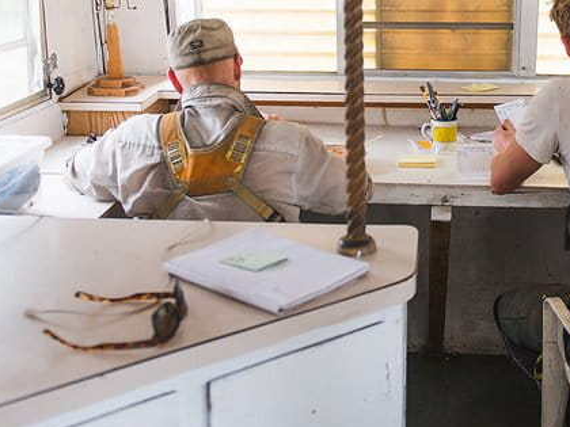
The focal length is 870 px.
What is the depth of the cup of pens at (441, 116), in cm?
328.5
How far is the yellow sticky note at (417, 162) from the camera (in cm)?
307.8
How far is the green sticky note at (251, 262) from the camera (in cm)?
143.0
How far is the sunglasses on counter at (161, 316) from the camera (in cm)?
122.1
